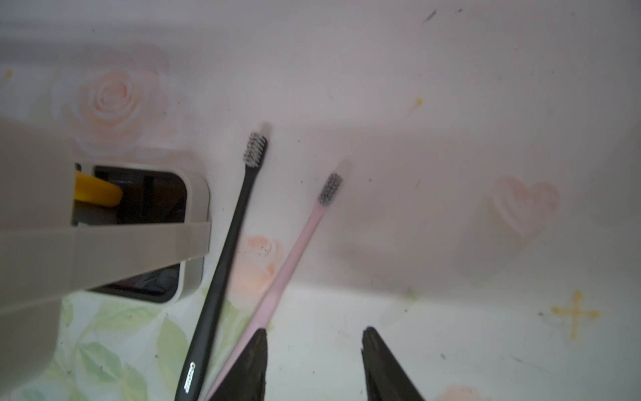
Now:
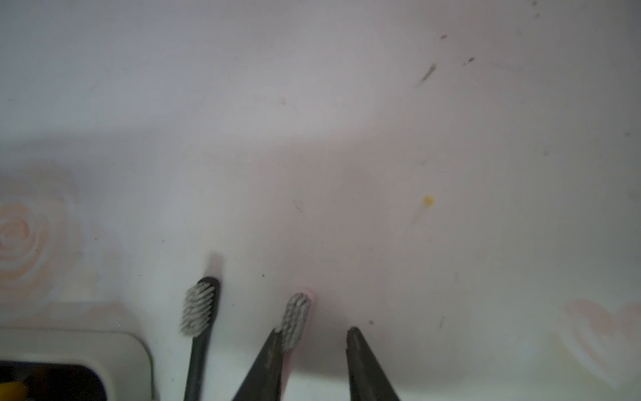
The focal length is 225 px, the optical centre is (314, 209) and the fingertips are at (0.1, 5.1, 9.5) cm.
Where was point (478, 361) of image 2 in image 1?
[437, 212]
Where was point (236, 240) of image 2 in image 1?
[282, 116]
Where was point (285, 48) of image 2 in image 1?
out of view
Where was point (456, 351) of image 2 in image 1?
[424, 205]
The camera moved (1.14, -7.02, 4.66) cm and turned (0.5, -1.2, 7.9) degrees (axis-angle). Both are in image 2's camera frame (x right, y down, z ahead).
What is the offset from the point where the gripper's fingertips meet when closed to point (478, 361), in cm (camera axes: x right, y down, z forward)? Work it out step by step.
Match in image 1: (437, 212)
Lens distortion: small
Corrected for the turn = (437, 212) rotated by (-0.5, 1.2, -7.9) degrees = (443, 197)
Shift in y = 197 − 361 = -164 px
Pixels from centre = 197 − 209 = -12 px
Depth = (focal length × move down − pixels from centre × move ahead) ÷ shift = (225 × (-7.02) − (-12) × 4.66) ÷ (-164) = (-1579.5 − (-55.92)) ÷ (-164) = -1523.58 ÷ (-164) = 9.3 cm
Right of the camera ≈ 6.8 cm
Down from the camera ≈ 5.9 cm
Offset = (right, down, depth) − fingertips = (6.8, 5.9, 9.3) − (0.1, 5.1, 9.5) = (6.7, 0.8, -0.2) cm
Is that point where the fingertips would close? no
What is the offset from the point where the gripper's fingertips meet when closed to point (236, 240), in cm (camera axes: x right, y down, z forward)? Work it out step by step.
Match in image 1: (282, 116)
Lens distortion: small, but non-square pixels can throw off triangulation
Depth by eye ≈ 11.0 cm
Right of the camera = (x − centre x) × depth ÷ focal length = (236 − 314) × 11.0 ÷ 225 = -3.8 cm
Down from the camera = (y − centre y) × depth ÷ focal length = (240 − 209) × 11.0 ÷ 225 = 1.5 cm
Offset = (right, down, depth) − fingertips = (-3.8, 1.5, 11.0) − (0.1, 5.1, 9.5) = (-3.9, -3.6, 1.5) cm
Is that point where the fingertips would close? no
